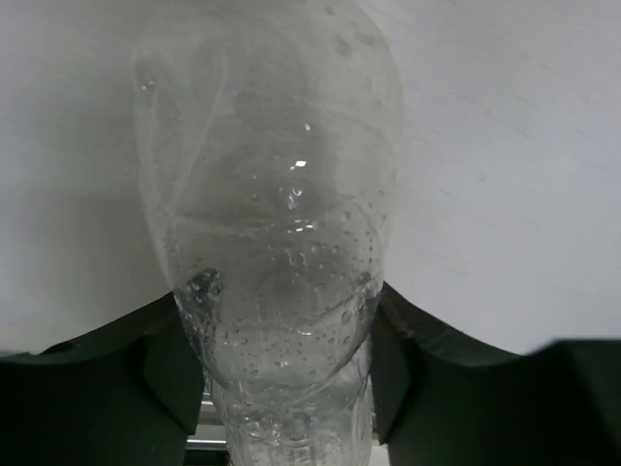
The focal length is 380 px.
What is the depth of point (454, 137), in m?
0.139
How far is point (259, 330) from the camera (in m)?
0.112
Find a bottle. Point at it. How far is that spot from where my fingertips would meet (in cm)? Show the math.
Where the fingertips would meet: at (289, 279), depth ≈ 14.9 cm
Bottle: at (270, 101), depth ≈ 11.7 cm
Ahead = object depth - fingertip depth = 11.7 - 14.9 = -3.2 cm
Right of the fingertips ≈ -0.5 cm
Down from the fingertips ≈ -5.8 cm
Distance = sqrt(ahead^2 + right^2 + down^2) = sqrt((-3.2)^2 + (-0.5)^2 + (-5.8)^2) = 6.6 cm
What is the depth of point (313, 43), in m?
0.111
